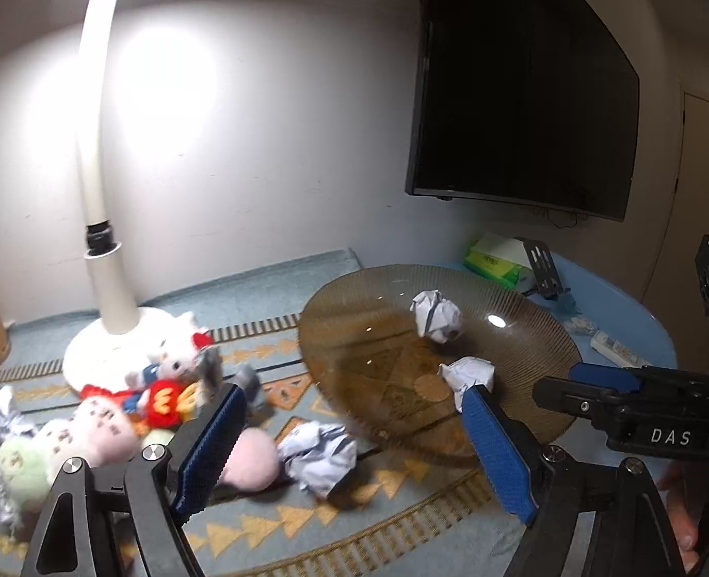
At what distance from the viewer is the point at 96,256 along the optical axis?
25.3 centimetres

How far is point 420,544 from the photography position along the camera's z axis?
0.526 feet

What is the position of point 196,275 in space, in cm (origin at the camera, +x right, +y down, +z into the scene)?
(-21.7, -2.0, 39.9)

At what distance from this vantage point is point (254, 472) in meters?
0.182

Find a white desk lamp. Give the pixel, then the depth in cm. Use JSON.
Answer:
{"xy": [102, 247], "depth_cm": 26.1}

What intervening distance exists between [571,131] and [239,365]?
2.238 feet

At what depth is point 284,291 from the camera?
439mm

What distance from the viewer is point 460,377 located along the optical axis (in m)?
0.285

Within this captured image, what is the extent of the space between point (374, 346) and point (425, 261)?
0.287m

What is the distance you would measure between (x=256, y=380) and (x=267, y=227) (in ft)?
0.780

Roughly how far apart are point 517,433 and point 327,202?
41.5cm

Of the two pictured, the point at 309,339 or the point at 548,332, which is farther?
the point at 548,332

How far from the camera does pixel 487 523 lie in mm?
172

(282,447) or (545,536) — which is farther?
(282,447)

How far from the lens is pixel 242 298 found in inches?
16.47

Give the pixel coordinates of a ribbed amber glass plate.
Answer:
(355, 329)

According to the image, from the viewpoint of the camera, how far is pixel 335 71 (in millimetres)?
362

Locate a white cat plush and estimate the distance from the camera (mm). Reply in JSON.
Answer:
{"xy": [180, 355], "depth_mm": 215}

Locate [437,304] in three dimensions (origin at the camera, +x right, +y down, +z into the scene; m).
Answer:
(0.088, 0.017, 0.331)

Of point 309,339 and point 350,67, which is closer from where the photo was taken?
point 309,339
